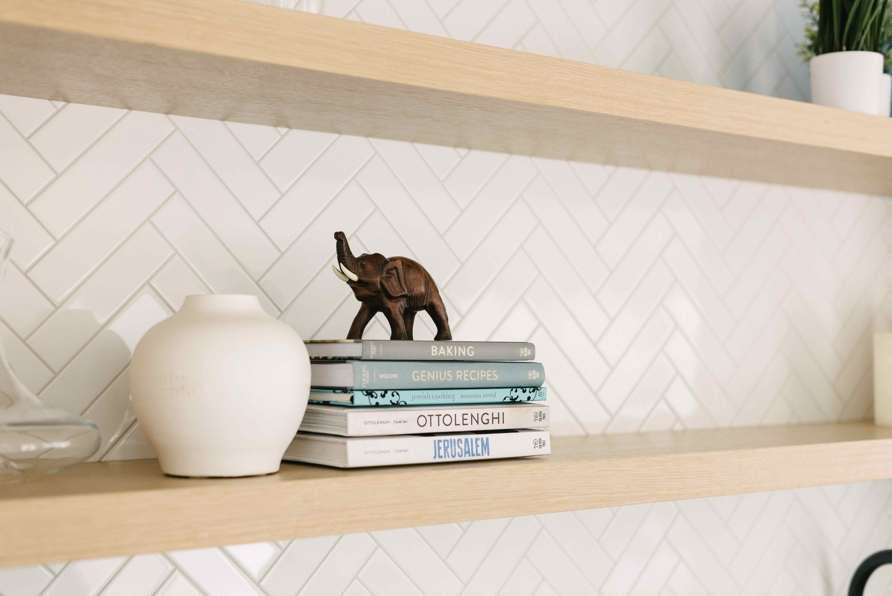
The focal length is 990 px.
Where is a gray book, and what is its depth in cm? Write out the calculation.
Position in the image: (417, 350)
Endpoints: (308, 348), (534, 351)
Size in the image = √((534 - 308)² + (351 - 348)²) = 226 px
True size ≈ 28.4 cm
Depth = focal length · true size / size in the image = 990 · 28.4 / 226 = 124.4 cm
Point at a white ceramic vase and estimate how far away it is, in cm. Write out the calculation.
Position in the image: (219, 387)
Endpoints: (207, 475), (234, 294)
Size in the image = √((234 - 207)² + (475 - 294)²) = 183 px
True size ≈ 20.6 cm
Depth = focal length · true size / size in the image = 990 · 20.6 / 183 = 111.4 cm
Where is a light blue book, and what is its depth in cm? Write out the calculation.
Position in the image: (424, 375)
Endpoints: (309, 373), (543, 375)
Size in the image = √((543 - 309)² + (375 - 373)²) = 234 px
True size ≈ 29.2 cm
Depth = focal length · true size / size in the image = 990 · 29.2 / 234 = 123.5 cm
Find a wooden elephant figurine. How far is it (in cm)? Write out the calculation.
Position in the image: (390, 292)
Endpoints: (337, 258), (451, 332)
Size in the image = √((451 - 337)² + (332 - 258)²) = 136 px
True size ≈ 18.0 cm
Depth = focal length · true size / size in the image = 990 · 18.0 / 136 = 131.0 cm
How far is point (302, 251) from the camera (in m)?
1.433
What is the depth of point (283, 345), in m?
1.150
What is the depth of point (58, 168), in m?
1.302
